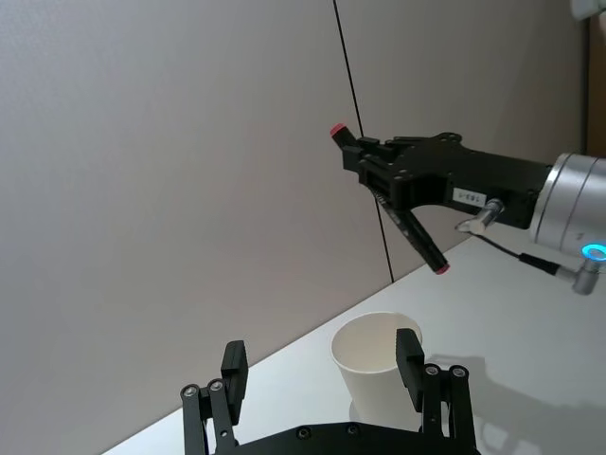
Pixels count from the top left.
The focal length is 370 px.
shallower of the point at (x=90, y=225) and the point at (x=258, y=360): the point at (x=90, y=225)
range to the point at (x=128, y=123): 0.404 m
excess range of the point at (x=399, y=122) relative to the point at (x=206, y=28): 0.154 m
